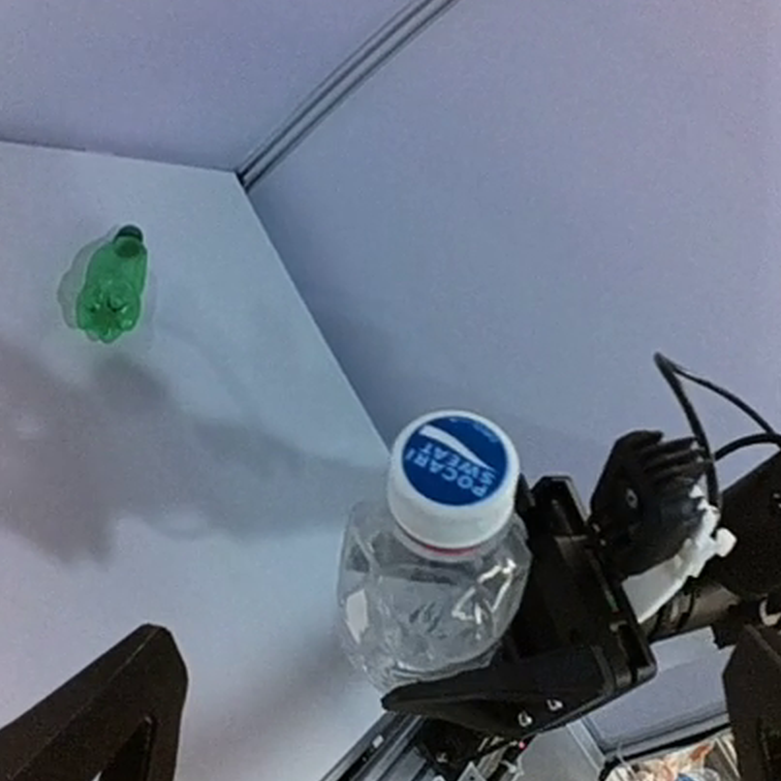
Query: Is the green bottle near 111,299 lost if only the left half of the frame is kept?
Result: No
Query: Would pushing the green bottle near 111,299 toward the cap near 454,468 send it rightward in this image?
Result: Yes
